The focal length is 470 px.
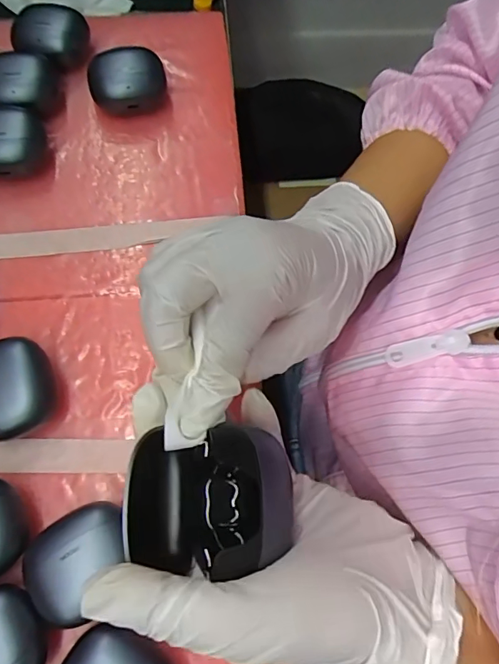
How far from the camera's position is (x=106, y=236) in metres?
0.320

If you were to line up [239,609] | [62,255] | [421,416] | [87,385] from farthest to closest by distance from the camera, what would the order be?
[62,255]
[87,385]
[421,416]
[239,609]

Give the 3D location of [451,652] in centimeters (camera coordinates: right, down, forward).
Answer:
(6.9, 11.0, 16.1)

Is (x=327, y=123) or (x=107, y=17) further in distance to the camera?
(x=327, y=123)

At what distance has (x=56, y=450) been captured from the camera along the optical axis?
27.1 cm

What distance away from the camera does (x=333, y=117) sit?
0.589 m

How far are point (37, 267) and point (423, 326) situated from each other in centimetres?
24.7

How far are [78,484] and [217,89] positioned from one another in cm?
31.6

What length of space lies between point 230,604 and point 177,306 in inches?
4.23

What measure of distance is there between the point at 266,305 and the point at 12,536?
0.593 feet

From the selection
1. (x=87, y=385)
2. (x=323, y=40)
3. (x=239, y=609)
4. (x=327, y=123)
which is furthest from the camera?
(x=323, y=40)

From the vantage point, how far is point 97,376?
0.287 metres

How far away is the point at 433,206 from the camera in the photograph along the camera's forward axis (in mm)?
203

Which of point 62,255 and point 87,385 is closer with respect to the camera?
point 87,385

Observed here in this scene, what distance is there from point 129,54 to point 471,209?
27.6 cm

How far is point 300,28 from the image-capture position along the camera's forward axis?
0.903 metres

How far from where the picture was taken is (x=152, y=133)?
354 millimetres

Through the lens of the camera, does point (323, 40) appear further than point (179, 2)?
Yes

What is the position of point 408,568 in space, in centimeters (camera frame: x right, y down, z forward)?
(5.9, 8.8, 17.4)

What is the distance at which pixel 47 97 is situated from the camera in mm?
343

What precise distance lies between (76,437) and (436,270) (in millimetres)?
216

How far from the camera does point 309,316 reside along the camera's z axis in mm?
210

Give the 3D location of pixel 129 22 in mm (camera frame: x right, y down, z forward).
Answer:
(-99, -255, 385)
